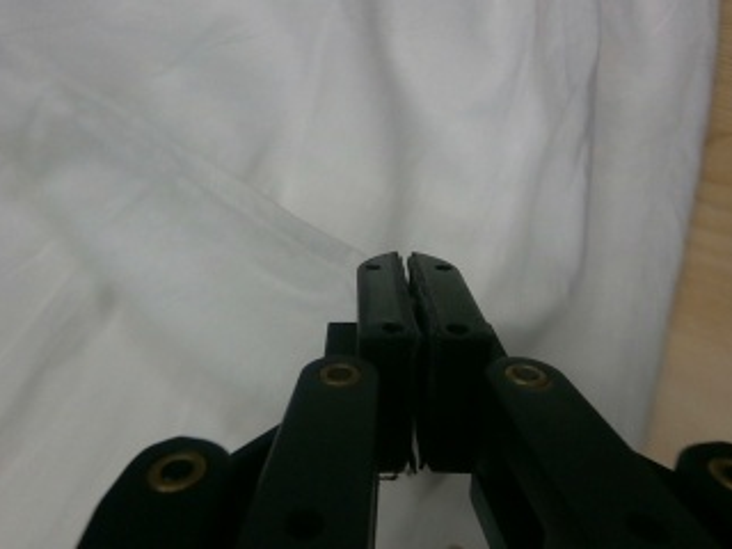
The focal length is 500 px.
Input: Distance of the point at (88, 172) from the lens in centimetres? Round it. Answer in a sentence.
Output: Seen from the camera, the point at (88, 172) lies at a depth of 22 cm.
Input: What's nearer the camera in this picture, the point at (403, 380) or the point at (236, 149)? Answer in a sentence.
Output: Looking at the point at (403, 380) and the point at (236, 149), the camera sits closer to the point at (403, 380).
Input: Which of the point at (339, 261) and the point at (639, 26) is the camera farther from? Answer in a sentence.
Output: Looking at the point at (339, 261) and the point at (639, 26), the one further back is the point at (639, 26).
